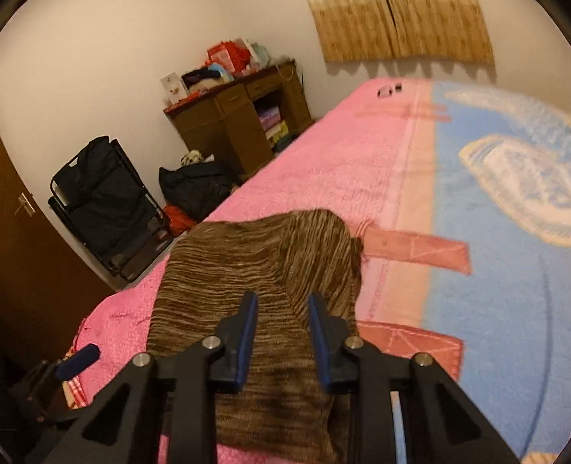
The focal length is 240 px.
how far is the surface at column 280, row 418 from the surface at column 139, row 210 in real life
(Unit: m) Best guess: 1.438 metres.
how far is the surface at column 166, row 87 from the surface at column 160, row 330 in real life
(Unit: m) Best guess: 1.731 metres.
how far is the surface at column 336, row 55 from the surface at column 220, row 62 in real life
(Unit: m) Best guess: 0.989 metres.
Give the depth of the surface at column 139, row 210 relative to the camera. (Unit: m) 1.222 metres, roughly.
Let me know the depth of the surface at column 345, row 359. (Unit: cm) Roughly 6.7 centimetres from the viewpoint.
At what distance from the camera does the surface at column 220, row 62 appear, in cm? The depth is 154.9 centimetres.
